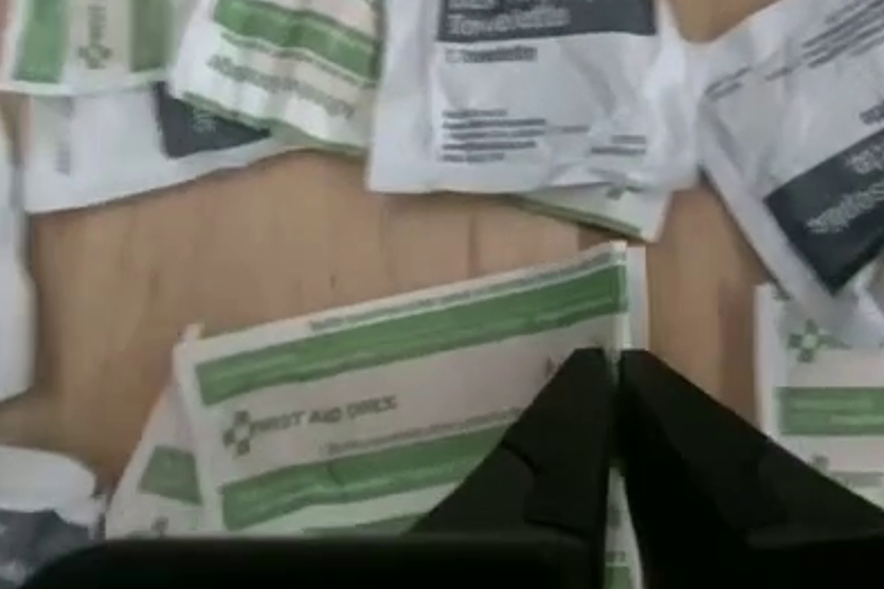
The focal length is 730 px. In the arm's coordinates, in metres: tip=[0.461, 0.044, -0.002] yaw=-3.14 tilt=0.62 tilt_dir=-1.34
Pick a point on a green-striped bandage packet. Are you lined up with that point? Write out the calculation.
Green-striped bandage packet: at (100, 5)
Spot straight below the gripper: (622, 374)
Gap right in the image ≈ -0.093 m
Gap up in the image ≈ 0.065 m
Image right, in the arm's axes = (cos(yaw), sin(yaw)) = (cos(-3.14), sin(-3.14)) = (-1.000, -0.002)
Image up, in the arm's axes = (-sin(yaw), cos(yaw)) = (0.002, -1.000)
Move = gap right * image right + gap up * image up = -0.093 * (-1.000, -0.002) + 0.065 * (0.002, -1.000) = (0.093, -0.065) m
New position = tip + move = (0.461, 0.044) + (0.093, -0.065) = (0.554, -0.021) m
Distance to move = sqrt(0.093^2 + (-0.065)^2) = 0.113 m
Lined up (within 0.02 m)? 0.113 >= 0.02, so no
